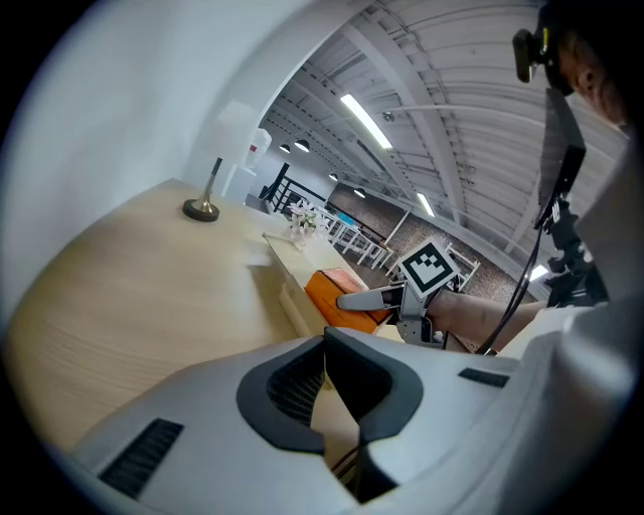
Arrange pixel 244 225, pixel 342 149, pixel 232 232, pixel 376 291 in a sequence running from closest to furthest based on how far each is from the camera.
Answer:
pixel 376 291, pixel 232 232, pixel 244 225, pixel 342 149

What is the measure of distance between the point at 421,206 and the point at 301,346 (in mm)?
5448

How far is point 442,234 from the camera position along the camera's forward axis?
3.855m

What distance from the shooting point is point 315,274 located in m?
0.286

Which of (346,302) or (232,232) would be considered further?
(232,232)

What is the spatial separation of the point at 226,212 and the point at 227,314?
1.613ft

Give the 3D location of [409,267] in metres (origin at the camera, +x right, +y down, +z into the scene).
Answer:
(0.118, 0.016, 0.194)

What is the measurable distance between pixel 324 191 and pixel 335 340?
569.8 cm

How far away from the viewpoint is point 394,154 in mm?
3072

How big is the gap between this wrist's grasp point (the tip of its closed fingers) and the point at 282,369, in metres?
0.056

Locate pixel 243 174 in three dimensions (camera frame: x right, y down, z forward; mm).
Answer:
(-839, -847, 1359)

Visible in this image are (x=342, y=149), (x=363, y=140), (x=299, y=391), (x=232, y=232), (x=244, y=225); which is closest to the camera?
(x=299, y=391)

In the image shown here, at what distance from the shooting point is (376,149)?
3.057m

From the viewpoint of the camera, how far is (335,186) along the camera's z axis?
5359mm

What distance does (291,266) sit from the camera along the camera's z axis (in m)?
0.361

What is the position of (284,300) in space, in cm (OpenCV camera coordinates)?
(-8.8, 9.9, 32.4)

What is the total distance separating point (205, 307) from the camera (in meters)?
0.224

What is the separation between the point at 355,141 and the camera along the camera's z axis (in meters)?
3.426

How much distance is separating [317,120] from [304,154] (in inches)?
55.90

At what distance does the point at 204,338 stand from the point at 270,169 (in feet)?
18.300

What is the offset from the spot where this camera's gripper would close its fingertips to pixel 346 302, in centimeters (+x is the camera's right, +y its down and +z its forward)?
(2.9, 2.2, 12.9)

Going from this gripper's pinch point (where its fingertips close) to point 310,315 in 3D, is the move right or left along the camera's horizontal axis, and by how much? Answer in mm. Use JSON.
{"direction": "left", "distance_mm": 33}

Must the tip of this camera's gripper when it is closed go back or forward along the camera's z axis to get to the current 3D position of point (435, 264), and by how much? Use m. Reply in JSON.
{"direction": "forward", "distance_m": 0.069}

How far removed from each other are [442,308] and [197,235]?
0.569 m

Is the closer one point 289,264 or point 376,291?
point 376,291

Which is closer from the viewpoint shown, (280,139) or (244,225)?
(244,225)

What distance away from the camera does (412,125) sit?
1.904 meters
